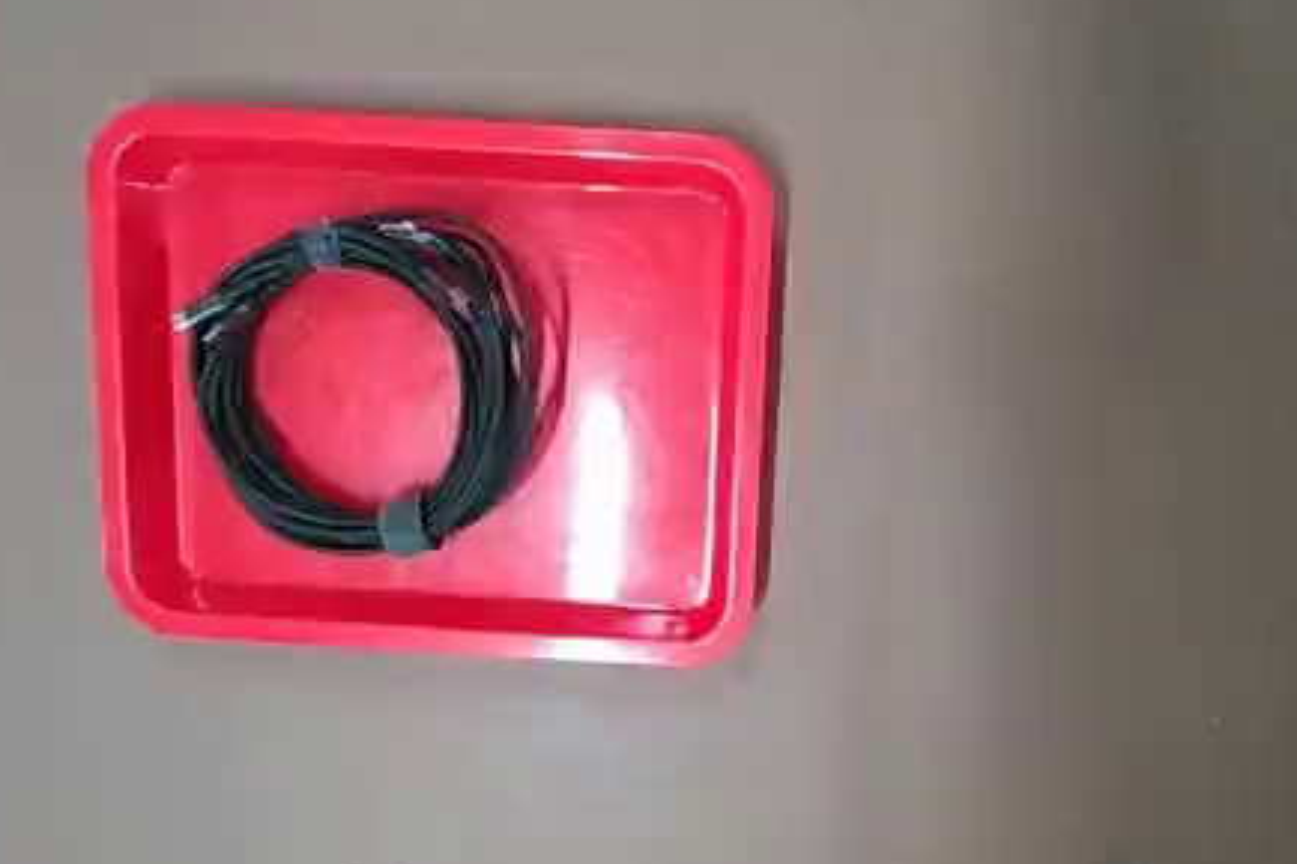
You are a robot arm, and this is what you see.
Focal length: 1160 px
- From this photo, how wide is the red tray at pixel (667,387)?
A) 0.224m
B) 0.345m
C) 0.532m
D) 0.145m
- B
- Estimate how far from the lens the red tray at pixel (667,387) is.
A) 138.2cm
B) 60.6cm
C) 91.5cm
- B
